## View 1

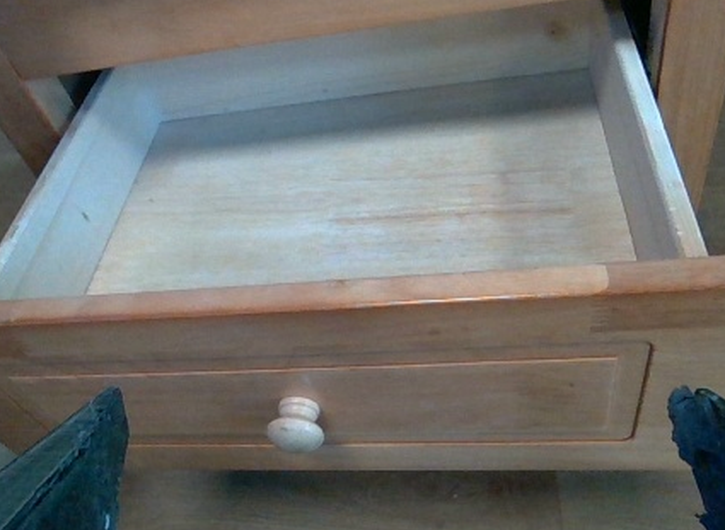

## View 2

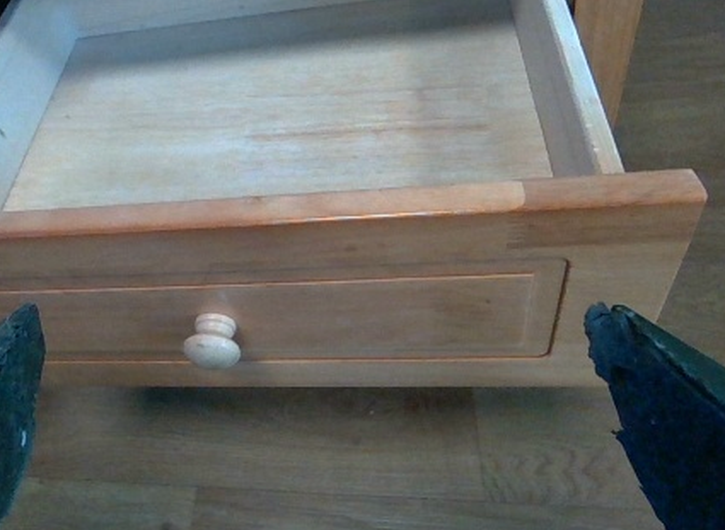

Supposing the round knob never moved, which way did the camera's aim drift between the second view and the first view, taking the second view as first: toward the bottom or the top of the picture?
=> The top.
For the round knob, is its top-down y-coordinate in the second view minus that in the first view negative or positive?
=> Negative.
